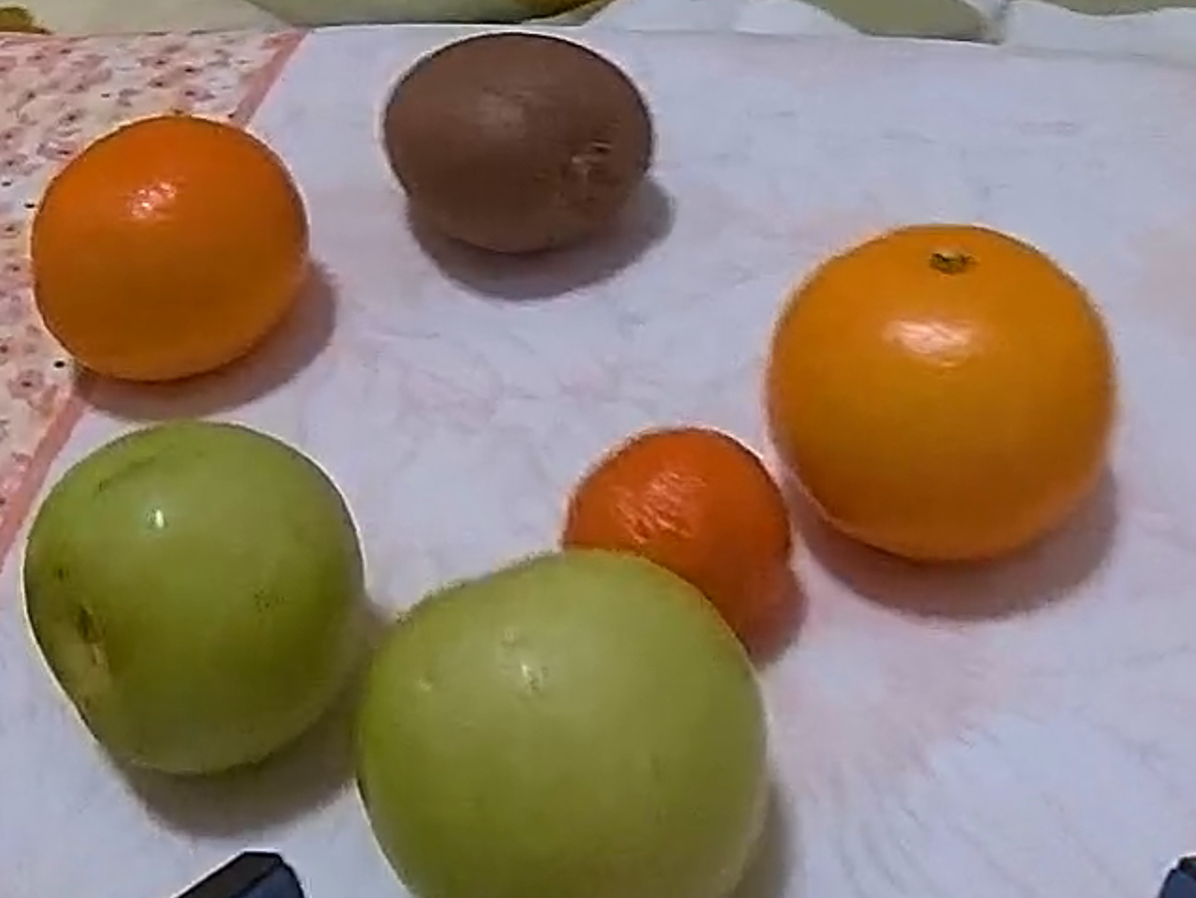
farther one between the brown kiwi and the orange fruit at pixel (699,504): brown kiwi
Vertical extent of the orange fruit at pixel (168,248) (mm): 41
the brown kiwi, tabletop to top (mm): 36
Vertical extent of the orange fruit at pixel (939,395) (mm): 46
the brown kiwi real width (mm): 55
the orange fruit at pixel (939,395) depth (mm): 209
